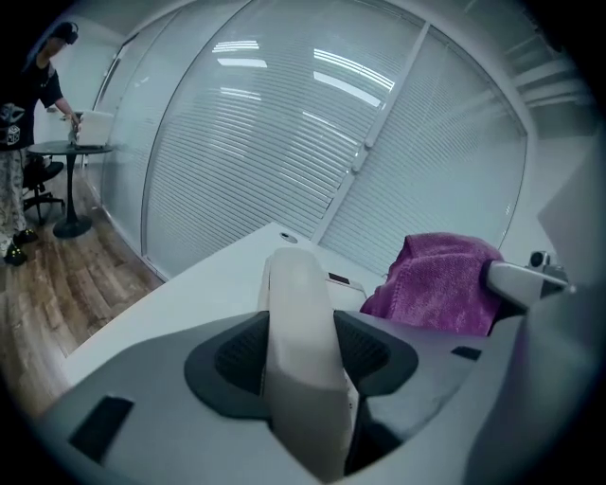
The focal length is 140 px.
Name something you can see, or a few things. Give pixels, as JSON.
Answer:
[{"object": "long white plastic handset", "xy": [297, 294]}]

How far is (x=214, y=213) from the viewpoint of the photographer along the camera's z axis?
0.61m

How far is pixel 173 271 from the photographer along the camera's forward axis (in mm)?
773

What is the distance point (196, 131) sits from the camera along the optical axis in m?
0.49

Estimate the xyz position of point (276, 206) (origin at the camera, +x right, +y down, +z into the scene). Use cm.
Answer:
(-10.3, -14.0, 56.8)

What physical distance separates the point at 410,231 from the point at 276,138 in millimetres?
676

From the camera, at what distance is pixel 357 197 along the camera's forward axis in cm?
52.8

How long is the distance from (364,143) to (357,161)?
0.250ft

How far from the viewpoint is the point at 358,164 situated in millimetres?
471

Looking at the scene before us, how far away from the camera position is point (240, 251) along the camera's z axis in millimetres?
275

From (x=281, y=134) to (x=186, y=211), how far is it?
607 millimetres

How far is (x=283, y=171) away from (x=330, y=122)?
26.8cm

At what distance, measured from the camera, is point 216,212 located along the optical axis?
604 mm

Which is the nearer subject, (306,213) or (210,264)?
(210,264)

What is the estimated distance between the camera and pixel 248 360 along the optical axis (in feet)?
0.22

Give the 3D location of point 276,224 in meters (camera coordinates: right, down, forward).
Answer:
(-0.101, -0.063, 0.541)

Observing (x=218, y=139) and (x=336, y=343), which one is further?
(x=218, y=139)

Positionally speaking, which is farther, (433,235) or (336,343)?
(433,235)
